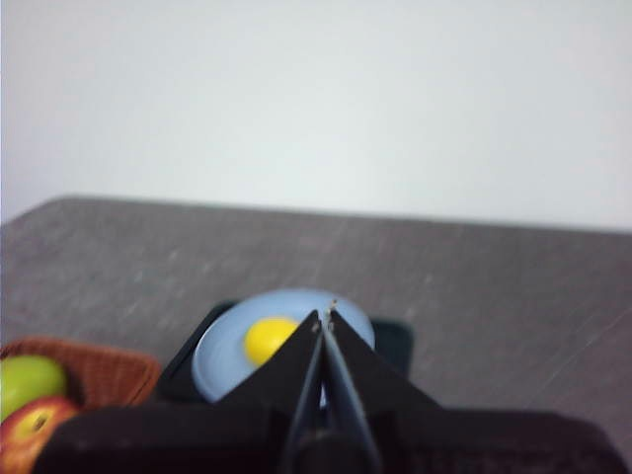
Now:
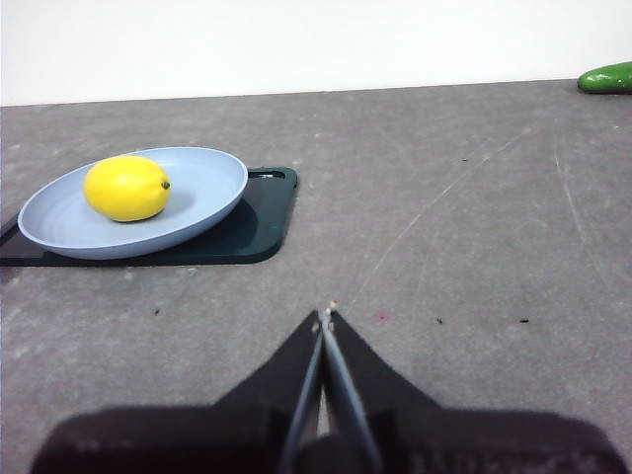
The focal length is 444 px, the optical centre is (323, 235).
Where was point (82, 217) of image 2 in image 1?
[237, 358]
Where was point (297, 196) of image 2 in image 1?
[413, 359]
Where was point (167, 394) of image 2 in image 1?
out of view
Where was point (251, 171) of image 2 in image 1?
[372, 321]
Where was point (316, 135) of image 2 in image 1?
[427, 279]
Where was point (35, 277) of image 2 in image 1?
hidden
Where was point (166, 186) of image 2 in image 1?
hidden
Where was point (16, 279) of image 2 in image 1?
hidden
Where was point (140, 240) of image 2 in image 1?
hidden
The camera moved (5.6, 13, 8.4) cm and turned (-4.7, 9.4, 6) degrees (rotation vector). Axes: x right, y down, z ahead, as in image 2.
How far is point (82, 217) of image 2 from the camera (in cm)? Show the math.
Same point in image 1: (237, 358)
Lens distortion: small
Without the rotation = (237, 358) rotated by (4.7, -9.4, -6) degrees = (173, 336)
Parallax in y = 336 − 217 = 119 px
Pixels from centre = 336 − 235 = 101 px
Depth = (focal length × move down − pixels from centre × move ahead) / parallax = (444 × 13 − 101 × 8.4) / 119 = (5772 − 848.4) / 119 = 4923.6 / 119 = 41.4 cm
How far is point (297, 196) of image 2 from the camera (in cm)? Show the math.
Same point in image 1: (413, 359)
Lens distortion: small
Without the rotation = (413, 359) rotated by (4.7, -9.4, -6) degrees = (348, 312)
Parallax in y = 312 − 196 = 116 px
Pixels from centre = 312 − 235 = 77 px
Depth = (focal length × move down − pixels from centre × move ahead) / parallax = (444 × 13 − 77 × 8.4) / 116 = (5772 − 646.8) / 116 = 5125.2 / 116 = 44.2 cm
